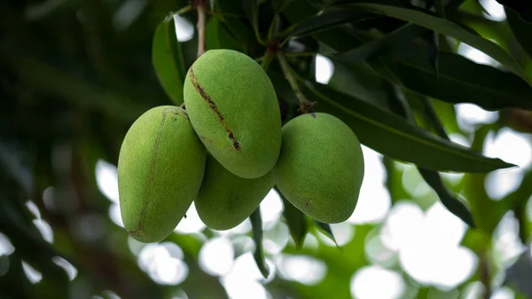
Operator: If you measured the elongated green mango near <159, 173> with a tape, what would you get along its longest side? Give it in m. Reply in plain English.
Robot: 0.097 meters, roughly.
Operator: Ignore everything else; how wide is the mango cluster? Give it in m. Reply in plain English.
Robot: Around 0.171 meters across.
Operator: Quick check: width of the elongated green mango near <159, 173>? Give it in m. Reply in plain English.
Robot: I'd say 0.058 meters.
Operator: Checking: how far is the green leaf near <399, 135> from my camera right now? Give it in m. Reply in plain English.
Robot: Roughly 0.871 meters.
